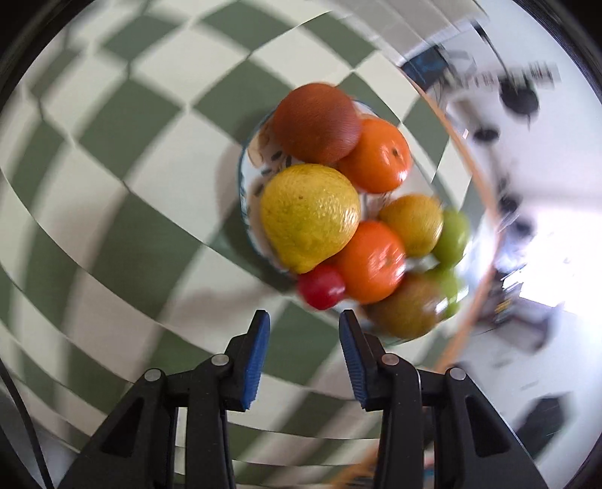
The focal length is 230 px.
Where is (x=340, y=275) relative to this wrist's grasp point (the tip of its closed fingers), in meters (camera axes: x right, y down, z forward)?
(0.026, -0.020, 0.023)

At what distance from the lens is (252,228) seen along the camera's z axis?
147 mm

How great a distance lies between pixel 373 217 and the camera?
203 millimetres

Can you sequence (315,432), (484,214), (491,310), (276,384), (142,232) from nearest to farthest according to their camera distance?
(142,232)
(276,384)
(315,432)
(484,214)
(491,310)

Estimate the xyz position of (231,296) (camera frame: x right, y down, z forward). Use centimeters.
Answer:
(-5.5, 3.3, 17.3)

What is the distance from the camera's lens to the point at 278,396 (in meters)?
0.205

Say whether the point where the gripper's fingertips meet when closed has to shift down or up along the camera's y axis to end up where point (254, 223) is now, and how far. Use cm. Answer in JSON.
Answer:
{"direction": "up", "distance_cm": 5.5}

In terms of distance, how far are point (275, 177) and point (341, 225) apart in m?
0.049

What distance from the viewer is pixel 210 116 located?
0.471ft

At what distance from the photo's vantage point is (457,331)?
0.333m

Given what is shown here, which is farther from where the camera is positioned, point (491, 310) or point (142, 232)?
point (491, 310)

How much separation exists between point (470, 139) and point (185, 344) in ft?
7.518

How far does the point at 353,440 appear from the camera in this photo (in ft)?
0.907

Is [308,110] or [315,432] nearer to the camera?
[308,110]

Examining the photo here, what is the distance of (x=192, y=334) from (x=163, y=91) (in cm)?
19.8

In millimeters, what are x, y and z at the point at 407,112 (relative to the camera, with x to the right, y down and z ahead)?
(125, -169, 216)

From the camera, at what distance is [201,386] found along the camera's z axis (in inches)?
2.40

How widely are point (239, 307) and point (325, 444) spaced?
10.20 inches

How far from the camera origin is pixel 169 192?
143 mm

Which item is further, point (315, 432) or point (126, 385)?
point (315, 432)

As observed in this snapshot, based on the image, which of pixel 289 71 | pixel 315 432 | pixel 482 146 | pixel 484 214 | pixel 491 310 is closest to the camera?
pixel 289 71

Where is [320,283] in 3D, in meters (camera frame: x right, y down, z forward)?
(0.012, 0.018, 0.145)

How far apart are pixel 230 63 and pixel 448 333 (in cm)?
46.4

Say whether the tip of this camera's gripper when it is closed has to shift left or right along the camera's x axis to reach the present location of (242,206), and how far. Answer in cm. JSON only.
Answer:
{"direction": "left", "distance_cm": 3.8}

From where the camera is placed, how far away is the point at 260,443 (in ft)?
0.680

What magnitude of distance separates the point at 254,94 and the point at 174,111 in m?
0.066

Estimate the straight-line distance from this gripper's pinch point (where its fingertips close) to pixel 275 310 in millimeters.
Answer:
64
